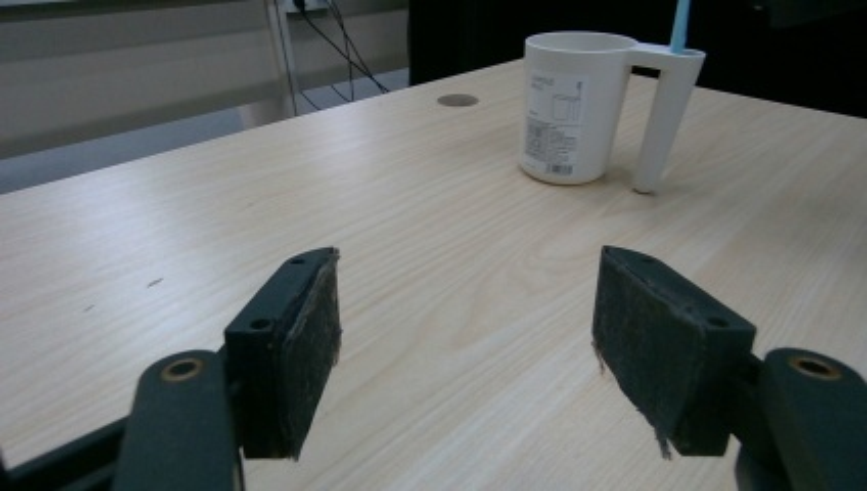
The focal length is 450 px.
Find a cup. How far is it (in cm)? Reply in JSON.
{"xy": [579, 64], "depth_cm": 28.2}
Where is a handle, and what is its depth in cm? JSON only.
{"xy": [677, 66], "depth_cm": 26.9}
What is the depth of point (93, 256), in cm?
27.0
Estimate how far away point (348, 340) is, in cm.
21.3
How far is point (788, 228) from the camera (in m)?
0.288
